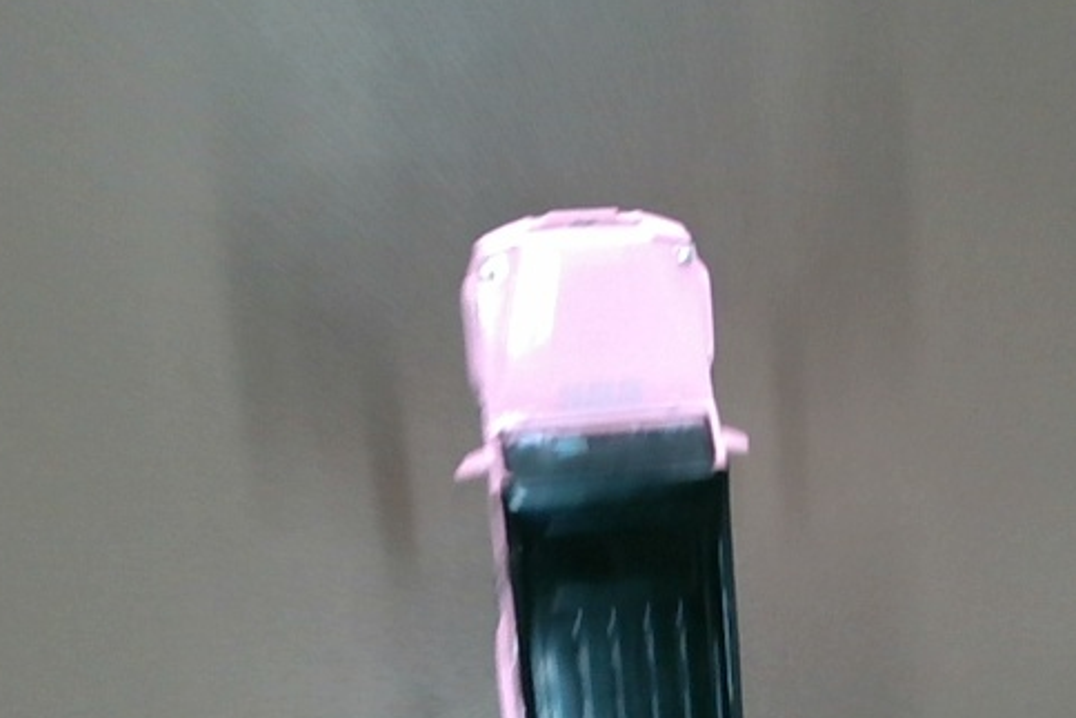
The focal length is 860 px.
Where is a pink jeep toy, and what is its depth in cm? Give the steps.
Location: (605, 454)
Endpoints: (494, 531), (728, 531)
Size in the image = 728 − 494 = 234 px
Actual size ≈ 3.9 cm
Distance = focal length × actual size / size in the image = 860 × 3.9 / 234 = 14.3 cm
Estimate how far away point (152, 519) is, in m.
0.194
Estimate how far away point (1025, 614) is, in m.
0.228
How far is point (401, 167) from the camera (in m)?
0.191
